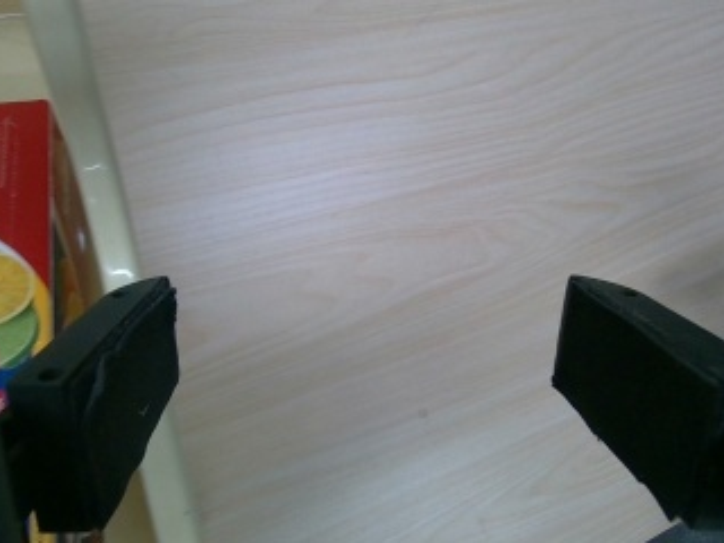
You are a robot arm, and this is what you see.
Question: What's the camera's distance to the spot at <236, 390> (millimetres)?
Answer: 279 mm

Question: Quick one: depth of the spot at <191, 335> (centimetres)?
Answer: 27.2 cm

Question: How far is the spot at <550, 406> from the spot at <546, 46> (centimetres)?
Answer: 26.1 cm

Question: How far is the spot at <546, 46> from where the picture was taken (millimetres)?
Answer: 373 mm

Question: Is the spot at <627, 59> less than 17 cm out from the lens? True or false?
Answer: false

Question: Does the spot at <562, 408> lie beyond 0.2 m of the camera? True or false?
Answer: true

